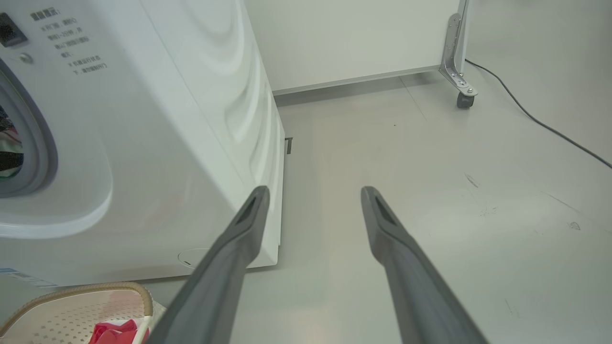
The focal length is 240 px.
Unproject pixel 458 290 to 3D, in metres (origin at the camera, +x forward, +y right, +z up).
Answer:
(0.413, 0.279, -0.183)

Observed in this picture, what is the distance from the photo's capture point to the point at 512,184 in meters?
0.533

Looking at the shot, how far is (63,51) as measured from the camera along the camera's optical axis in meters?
0.166

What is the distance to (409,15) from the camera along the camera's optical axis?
2.257ft

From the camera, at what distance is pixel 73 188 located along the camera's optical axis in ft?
0.993

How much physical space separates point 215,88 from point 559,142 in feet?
2.765

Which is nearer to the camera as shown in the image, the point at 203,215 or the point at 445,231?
the point at 203,215

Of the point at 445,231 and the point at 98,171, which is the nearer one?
the point at 98,171

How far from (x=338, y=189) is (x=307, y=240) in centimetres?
16.5

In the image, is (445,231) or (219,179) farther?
(445,231)

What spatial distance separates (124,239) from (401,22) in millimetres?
898

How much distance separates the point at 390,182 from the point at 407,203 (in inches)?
3.03

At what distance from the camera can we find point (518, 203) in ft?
1.638

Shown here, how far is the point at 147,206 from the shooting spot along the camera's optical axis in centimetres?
30.6

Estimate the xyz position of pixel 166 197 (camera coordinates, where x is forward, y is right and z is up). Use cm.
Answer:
(29.4, -17.5, -0.9)

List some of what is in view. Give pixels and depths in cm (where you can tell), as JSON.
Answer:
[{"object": "black cable", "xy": [536, 120]}, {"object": "wheeled white panel", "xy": [461, 90], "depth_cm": 71.7}]

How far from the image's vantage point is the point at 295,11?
0.680m

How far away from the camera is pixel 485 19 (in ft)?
4.012
